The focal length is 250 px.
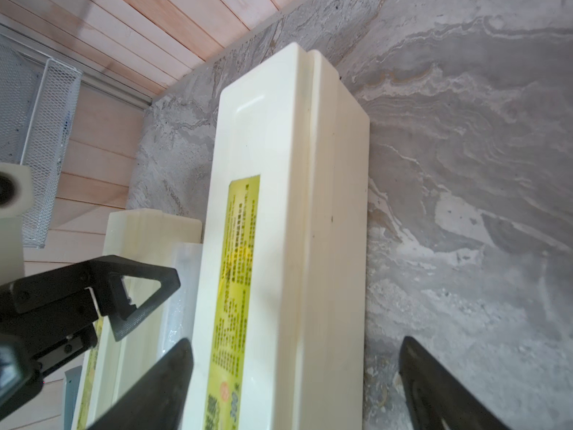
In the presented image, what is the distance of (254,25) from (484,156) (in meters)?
0.37

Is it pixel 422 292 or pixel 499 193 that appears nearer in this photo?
pixel 499 193

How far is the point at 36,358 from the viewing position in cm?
16.0

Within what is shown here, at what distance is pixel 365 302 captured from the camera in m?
0.18

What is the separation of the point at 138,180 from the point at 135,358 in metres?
0.42

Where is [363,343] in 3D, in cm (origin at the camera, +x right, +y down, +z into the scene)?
(5.4, 8.3, 17.0)

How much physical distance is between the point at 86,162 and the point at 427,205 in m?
0.71

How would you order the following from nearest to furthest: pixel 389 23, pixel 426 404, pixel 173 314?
pixel 426 404 → pixel 389 23 → pixel 173 314

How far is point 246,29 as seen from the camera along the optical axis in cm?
37.9

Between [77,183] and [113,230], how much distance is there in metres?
0.38

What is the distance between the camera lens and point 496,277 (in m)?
0.13

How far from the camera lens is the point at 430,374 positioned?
7.3 cm

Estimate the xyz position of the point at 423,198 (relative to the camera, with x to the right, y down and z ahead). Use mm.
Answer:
(91, -10, 159)

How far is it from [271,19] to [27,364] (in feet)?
1.28

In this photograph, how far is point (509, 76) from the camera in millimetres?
136

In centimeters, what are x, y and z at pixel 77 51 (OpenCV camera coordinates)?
(-42.0, -30.8, 51.1)

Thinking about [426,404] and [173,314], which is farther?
[173,314]

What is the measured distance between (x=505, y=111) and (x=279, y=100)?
0.427 ft

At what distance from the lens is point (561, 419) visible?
107mm

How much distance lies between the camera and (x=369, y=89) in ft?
0.65

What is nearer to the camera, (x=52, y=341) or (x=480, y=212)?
(x=480, y=212)

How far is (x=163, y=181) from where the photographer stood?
48.0 centimetres

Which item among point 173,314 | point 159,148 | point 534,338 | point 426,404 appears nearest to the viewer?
point 426,404
